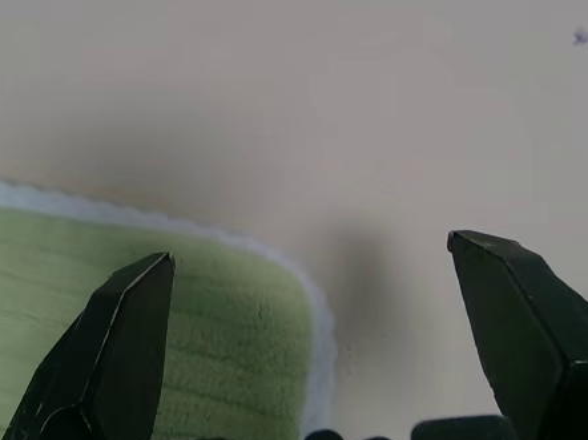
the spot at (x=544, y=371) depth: 3.4 inches
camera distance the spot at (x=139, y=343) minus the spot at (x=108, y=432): 0.8 inches
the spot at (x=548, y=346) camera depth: 3.4 inches
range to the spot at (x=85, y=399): 2.9 inches
